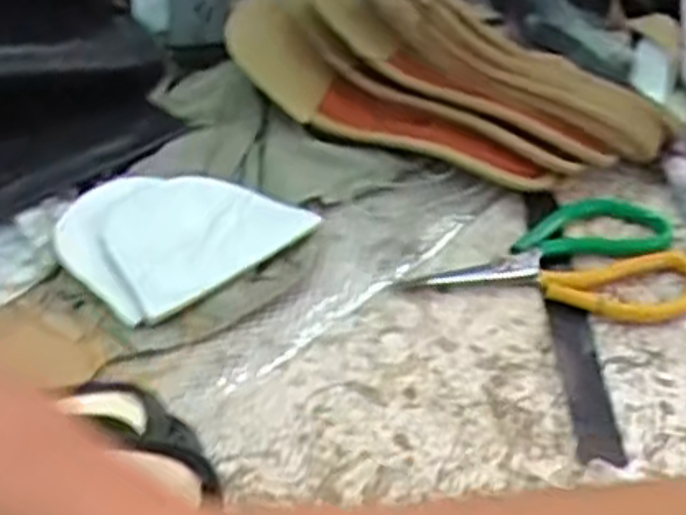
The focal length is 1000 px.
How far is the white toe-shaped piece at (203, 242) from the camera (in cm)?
61.4
